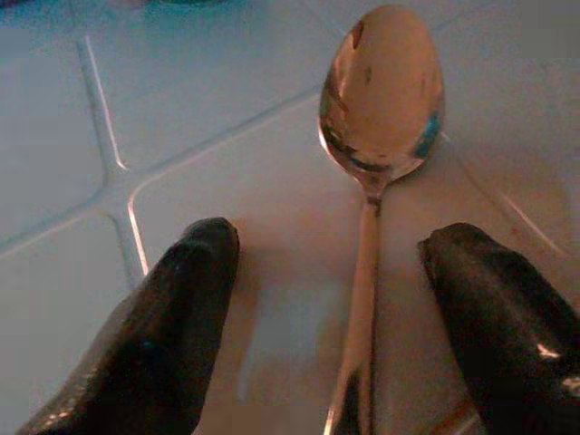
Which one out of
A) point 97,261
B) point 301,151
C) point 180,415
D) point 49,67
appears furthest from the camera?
point 49,67

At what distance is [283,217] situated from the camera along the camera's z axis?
0.11 m

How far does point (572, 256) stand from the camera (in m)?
0.10

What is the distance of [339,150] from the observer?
0.11 metres

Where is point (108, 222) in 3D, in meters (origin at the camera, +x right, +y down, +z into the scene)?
(-0.052, 0.003, 0.105)

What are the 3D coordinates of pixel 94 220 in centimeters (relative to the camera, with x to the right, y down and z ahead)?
(-5.6, 0.2, 10.5)

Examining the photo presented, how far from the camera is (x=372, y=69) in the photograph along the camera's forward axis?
0.359 ft

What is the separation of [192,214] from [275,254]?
0.087 ft

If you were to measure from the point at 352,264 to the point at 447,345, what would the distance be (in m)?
0.03

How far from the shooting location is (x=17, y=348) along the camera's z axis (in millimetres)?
86

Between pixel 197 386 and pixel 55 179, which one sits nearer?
pixel 197 386

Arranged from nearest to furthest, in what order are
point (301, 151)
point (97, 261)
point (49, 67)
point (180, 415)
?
point (180, 415) → point (97, 261) → point (301, 151) → point (49, 67)

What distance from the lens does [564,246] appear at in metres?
0.10

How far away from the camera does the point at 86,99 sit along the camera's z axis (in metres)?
0.13

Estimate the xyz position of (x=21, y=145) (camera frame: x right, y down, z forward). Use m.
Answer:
(-0.090, -0.023, 0.122)

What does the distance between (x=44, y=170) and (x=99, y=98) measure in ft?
0.12

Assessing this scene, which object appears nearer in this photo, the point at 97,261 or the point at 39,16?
the point at 97,261

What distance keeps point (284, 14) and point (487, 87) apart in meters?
0.09

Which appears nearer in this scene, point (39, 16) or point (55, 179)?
point (55, 179)

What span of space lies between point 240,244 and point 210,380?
0.119 ft

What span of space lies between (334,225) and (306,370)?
40 millimetres

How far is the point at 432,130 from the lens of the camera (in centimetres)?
11.2

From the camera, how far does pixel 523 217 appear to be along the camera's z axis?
0.11 m
